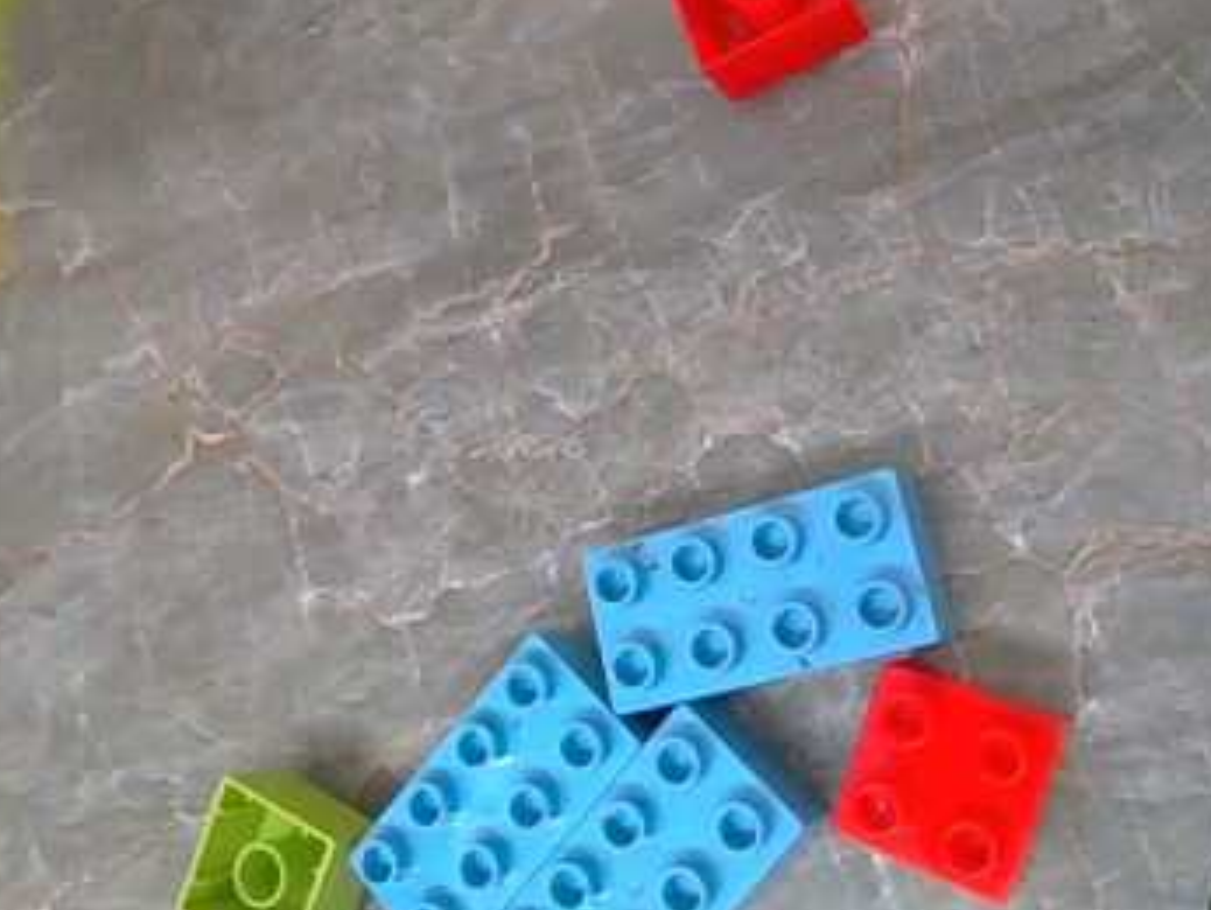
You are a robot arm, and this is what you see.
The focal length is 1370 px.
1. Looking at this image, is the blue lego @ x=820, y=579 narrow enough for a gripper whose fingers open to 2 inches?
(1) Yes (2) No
1
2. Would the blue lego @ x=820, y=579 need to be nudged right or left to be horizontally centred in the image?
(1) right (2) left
2
